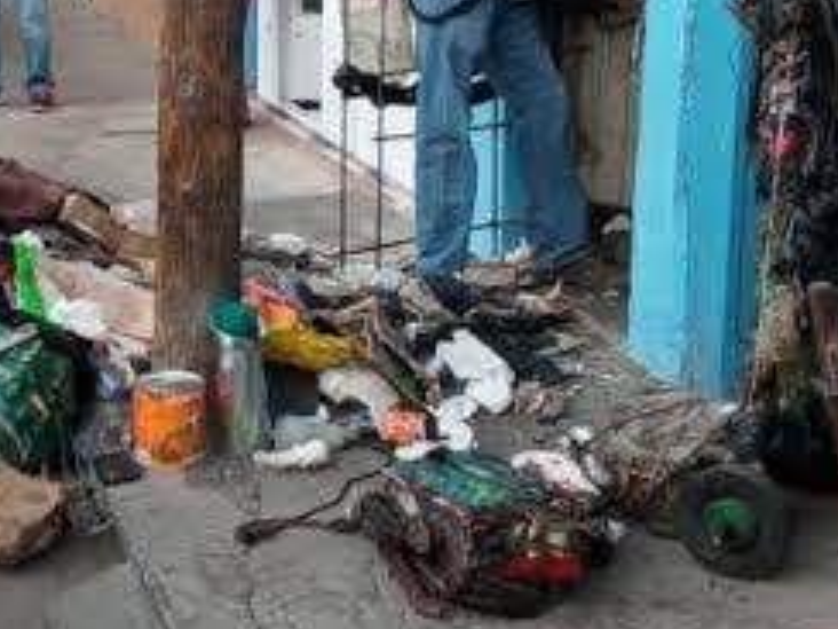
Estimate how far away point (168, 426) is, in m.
5.42
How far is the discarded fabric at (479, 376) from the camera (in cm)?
592.8
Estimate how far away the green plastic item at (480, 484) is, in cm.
472.7
